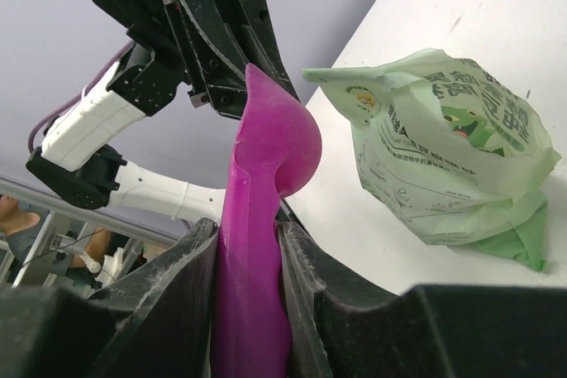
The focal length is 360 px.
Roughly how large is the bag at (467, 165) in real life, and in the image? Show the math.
Actual size ≈ 26.0 cm
Edges: (358, 67), (547, 236)
Apparent size = √((547 - 358)² + (236 - 67)²) = 254 px
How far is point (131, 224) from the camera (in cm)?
84.7
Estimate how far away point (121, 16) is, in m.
0.325
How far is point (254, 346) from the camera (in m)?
0.097
